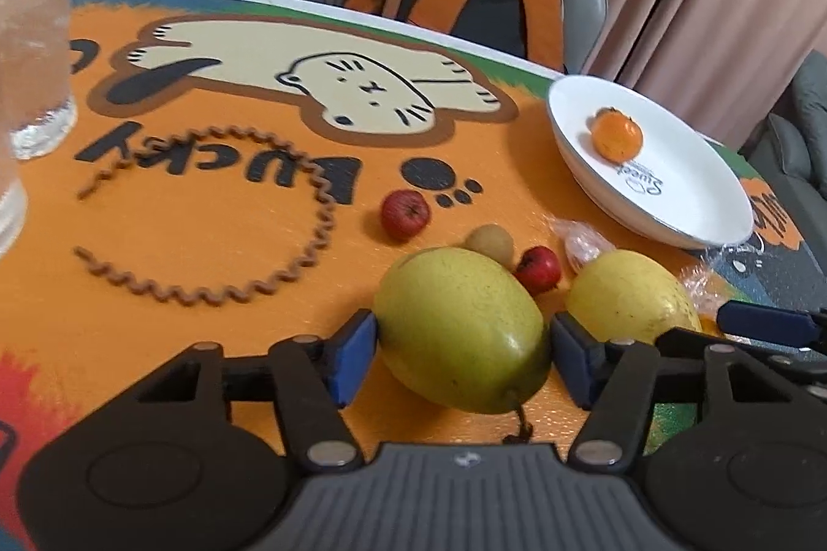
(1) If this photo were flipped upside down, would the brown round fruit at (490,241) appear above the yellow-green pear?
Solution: no
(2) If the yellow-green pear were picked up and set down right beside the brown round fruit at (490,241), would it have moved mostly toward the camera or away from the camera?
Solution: away from the camera
